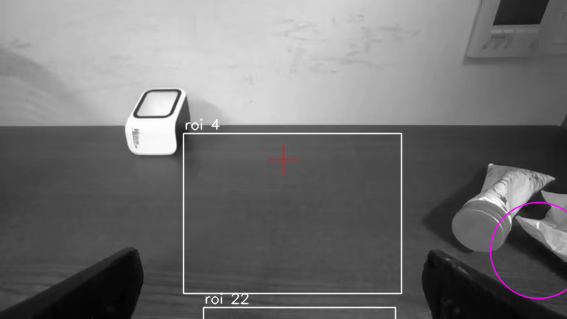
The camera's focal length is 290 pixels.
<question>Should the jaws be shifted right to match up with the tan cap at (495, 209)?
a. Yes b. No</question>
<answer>a. Yes</answer>
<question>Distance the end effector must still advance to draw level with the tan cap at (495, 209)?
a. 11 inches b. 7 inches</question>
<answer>b. 7 inches</answer>
